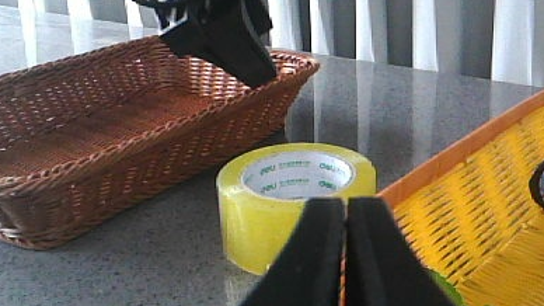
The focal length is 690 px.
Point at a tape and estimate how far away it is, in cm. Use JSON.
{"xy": [247, 193], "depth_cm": 46.4}
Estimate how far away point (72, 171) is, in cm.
46.3
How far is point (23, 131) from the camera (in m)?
0.664
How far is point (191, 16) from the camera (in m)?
0.419
